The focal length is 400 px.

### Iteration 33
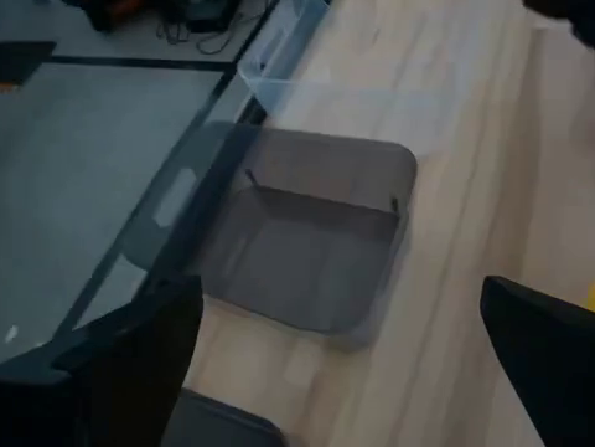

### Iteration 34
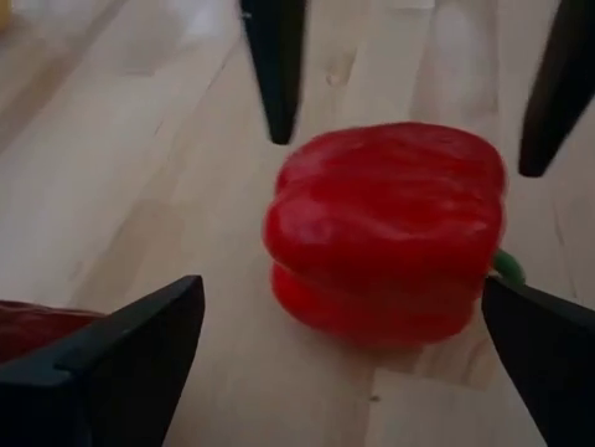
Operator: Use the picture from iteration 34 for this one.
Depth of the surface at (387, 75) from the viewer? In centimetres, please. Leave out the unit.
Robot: 26
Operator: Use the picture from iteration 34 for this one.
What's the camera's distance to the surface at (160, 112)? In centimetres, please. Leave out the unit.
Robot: 27
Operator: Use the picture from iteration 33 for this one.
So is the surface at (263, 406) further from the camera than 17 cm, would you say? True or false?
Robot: true
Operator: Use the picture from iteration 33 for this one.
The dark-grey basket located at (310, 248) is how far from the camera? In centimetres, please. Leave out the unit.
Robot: 35
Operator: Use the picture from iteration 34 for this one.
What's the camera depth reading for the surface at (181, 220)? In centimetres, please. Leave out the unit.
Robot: 21
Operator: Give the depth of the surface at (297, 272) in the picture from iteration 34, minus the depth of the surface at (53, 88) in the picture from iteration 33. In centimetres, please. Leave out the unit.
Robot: -243
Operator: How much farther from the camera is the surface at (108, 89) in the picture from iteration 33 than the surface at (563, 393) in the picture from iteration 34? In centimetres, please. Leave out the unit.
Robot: 227
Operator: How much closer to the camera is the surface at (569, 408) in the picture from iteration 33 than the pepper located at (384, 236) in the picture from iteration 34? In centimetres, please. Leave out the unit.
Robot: 4
